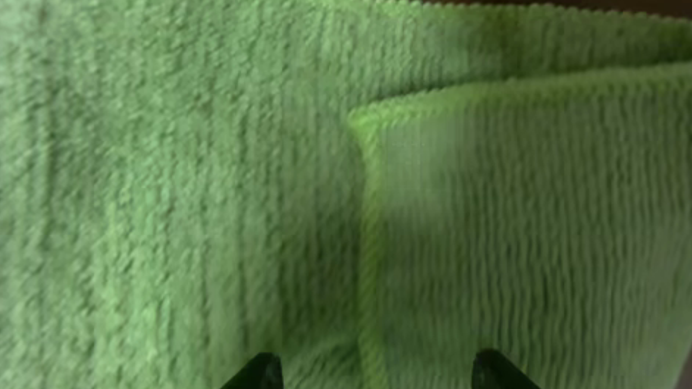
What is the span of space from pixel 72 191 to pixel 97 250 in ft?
0.041

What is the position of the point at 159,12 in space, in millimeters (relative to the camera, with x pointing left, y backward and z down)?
(34, -91, -34)

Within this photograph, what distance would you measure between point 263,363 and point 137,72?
0.059 metres

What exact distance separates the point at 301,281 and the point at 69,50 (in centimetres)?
6.2

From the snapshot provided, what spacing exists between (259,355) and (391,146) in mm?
51

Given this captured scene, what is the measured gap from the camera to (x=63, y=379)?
0.320 feet

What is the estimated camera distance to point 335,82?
0.101 meters

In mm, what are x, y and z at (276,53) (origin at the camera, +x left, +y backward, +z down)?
(14, -97, -28)

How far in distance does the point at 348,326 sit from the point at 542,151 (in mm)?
59

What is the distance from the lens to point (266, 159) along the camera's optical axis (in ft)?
0.331

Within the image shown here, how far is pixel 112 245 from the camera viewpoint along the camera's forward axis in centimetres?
9.8

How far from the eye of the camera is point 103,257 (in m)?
0.098

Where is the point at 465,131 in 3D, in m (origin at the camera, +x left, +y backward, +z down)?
(-0.027, -0.106, -0.014)

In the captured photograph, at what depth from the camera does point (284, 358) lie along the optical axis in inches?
4.15

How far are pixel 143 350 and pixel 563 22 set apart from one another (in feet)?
0.380

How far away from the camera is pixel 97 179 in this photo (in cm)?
9.6

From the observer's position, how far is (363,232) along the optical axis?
0.107 metres

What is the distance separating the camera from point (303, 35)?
97mm
